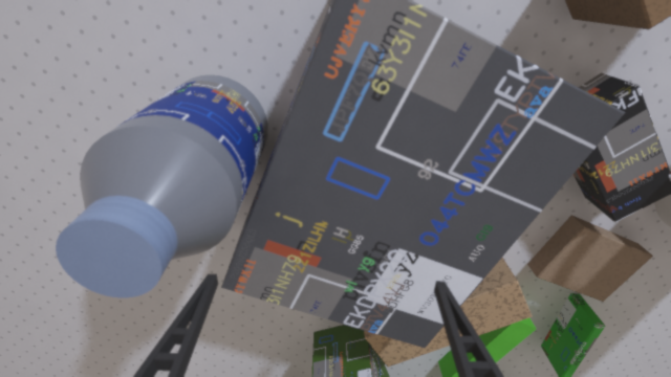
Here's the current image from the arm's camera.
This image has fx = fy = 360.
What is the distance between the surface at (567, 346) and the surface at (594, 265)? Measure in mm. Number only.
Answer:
75
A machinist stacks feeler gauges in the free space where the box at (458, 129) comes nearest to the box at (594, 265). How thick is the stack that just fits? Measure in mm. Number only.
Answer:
74
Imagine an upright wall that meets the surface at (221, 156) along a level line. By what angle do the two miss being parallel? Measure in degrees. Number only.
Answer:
1
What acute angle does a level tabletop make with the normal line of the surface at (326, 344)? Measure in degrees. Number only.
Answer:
0
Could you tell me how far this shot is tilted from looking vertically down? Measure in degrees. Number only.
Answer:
29
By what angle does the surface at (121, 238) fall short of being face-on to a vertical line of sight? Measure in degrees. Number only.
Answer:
0
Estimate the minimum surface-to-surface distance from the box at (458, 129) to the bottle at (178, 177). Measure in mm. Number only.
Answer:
5
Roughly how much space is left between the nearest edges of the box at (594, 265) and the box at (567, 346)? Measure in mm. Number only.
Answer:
8
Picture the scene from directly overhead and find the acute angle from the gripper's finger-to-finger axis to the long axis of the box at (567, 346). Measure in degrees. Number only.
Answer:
86
